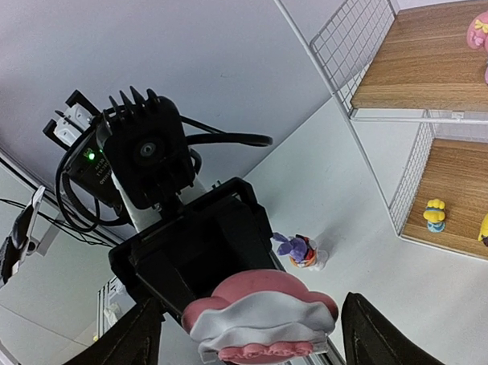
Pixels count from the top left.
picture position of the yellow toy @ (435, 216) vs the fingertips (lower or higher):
higher
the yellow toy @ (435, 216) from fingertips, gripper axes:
24 cm to the right, 9 cm down and 18 cm forward
